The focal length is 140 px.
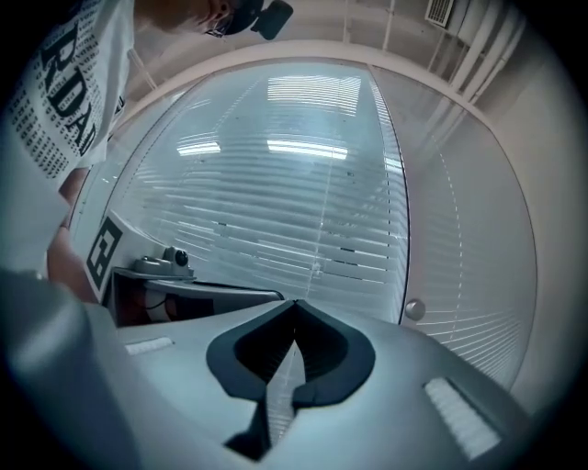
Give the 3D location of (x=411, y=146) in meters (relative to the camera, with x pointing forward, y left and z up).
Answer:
(0.253, -0.291, 0.216)

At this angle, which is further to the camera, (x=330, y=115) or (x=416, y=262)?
(x=330, y=115)

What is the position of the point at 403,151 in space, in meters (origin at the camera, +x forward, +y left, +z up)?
(0.249, -0.257, 0.193)

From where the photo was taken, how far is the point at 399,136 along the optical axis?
26.3 centimetres

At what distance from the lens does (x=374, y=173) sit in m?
0.258

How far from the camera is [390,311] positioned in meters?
0.182

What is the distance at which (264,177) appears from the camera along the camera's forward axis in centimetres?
27.0

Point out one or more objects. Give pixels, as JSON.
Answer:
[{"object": "blinds", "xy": [275, 202]}]

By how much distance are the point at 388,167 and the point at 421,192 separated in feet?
0.291

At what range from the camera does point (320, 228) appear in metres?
0.237

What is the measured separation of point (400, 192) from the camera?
9.24 inches

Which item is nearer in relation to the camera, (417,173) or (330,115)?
(417,173)

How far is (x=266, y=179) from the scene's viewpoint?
26.9cm

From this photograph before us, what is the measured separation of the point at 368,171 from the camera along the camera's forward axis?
26.0 centimetres

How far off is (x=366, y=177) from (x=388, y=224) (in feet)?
0.346

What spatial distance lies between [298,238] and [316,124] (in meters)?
0.308

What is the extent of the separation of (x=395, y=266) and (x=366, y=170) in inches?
7.89
